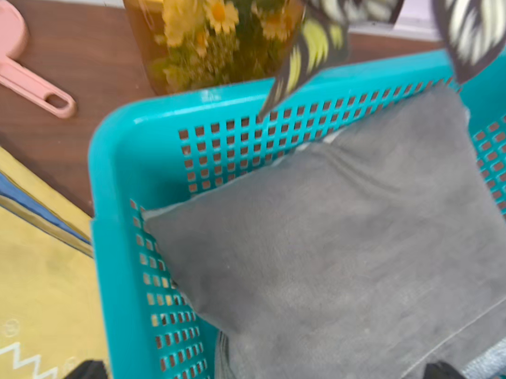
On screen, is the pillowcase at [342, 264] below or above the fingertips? Above
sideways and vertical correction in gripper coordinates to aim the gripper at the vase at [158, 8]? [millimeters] Left 76 millimeters, then up 85 millimeters
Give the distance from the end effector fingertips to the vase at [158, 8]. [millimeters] 219 millimeters
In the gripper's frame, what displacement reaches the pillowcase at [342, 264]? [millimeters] Right 52 millimeters, then down 58 millimeters, then forward 99 millimeters
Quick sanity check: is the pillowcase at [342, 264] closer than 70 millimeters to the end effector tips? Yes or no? No
